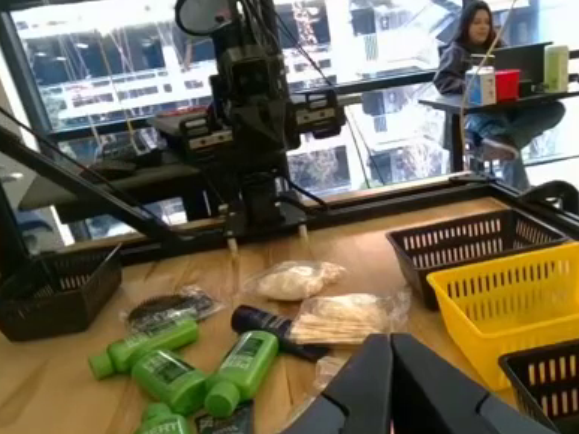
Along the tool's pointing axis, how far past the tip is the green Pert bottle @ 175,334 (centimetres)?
31.0 cm
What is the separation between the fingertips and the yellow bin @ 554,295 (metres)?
0.373 m
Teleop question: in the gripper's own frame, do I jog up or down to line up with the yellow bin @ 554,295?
down
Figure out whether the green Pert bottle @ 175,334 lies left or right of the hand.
left
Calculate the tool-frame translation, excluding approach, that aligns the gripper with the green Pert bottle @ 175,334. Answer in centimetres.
left 17.6 cm, down 16.6 cm
